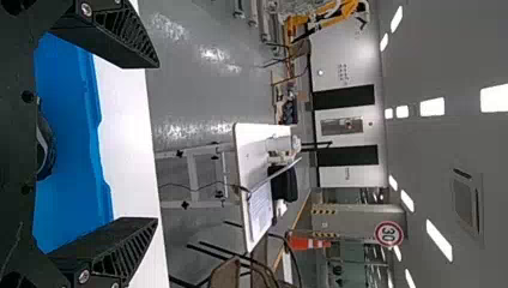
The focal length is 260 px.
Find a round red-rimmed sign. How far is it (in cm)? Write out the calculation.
Pixel: (388, 233)
Edge pixels: (375, 234), (403, 234)
Size in the image = 403 - 375 = 28 px
Real size ≈ 45.5 cm
Distance = focal length · real size / size in the image = 260 · 45.5 / 28 = 422.5 cm
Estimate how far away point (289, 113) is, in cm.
548.9
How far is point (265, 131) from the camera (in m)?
1.579
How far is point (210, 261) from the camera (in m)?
2.195
